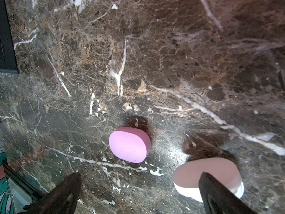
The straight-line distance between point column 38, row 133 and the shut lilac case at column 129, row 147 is 29.1 centimeters.
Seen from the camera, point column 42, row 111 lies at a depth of 27.2 centimeters.
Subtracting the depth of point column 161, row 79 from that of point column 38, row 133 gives 15.0 centimeters.
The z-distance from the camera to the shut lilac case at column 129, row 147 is 15.6 centimeters.
